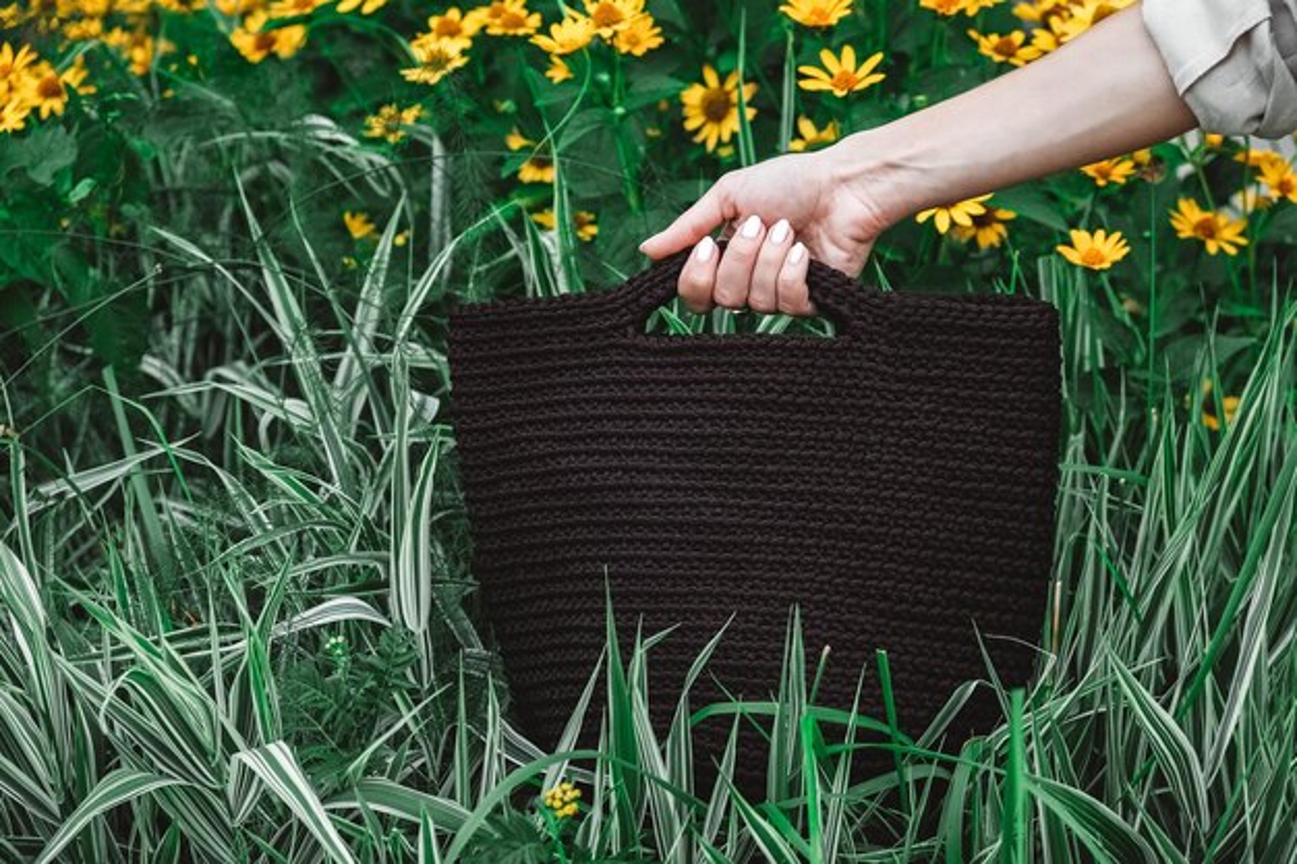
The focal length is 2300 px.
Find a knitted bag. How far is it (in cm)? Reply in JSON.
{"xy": [761, 494], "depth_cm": 122.1}
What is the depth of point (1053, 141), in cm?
124.2
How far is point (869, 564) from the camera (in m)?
1.210
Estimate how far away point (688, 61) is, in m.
1.550
